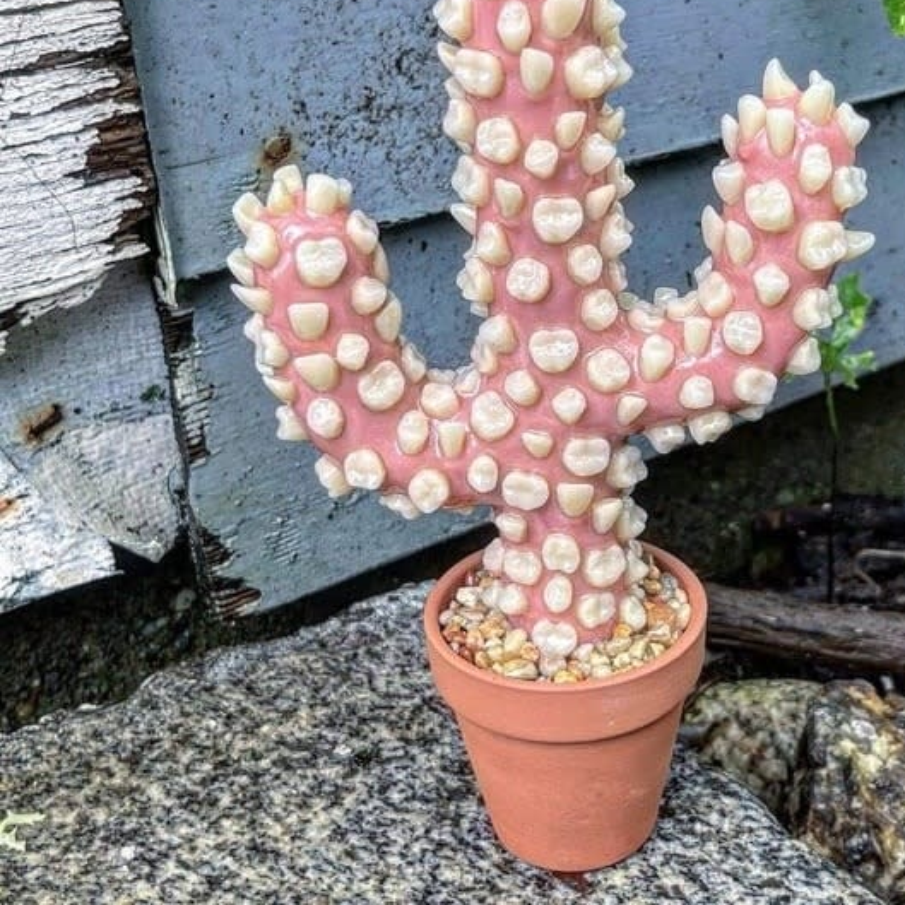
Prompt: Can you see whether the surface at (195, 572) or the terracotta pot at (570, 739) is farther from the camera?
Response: The surface at (195, 572).

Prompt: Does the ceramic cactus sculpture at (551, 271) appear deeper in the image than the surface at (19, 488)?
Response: No.

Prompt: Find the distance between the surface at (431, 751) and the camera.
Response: 0.557 meters.

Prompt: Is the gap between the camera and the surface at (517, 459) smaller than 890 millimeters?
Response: Yes.

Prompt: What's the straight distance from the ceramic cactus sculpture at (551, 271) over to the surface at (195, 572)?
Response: 0.201 meters.

